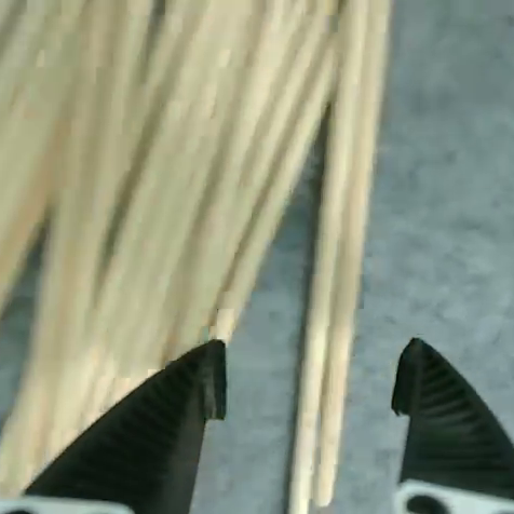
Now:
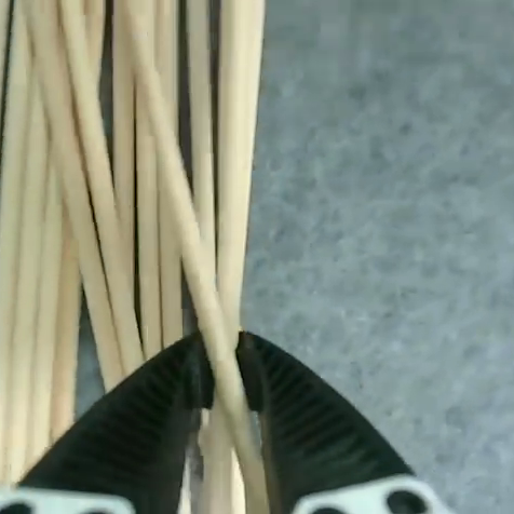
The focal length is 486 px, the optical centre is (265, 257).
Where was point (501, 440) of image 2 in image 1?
hidden
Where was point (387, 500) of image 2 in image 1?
on the gripper
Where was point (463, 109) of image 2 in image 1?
[510, 143]
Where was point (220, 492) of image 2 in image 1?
hidden
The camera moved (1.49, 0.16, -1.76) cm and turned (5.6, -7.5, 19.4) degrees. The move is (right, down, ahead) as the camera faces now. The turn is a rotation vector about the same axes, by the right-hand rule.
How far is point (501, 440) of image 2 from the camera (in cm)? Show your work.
Same point in image 1: hidden, so can't triangulate
Depth by eye ≈ 16.5 cm
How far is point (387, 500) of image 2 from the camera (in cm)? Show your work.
Same point in image 1: it moves with the camera, so can't triangulate
Depth by eye ≈ 7.3 cm
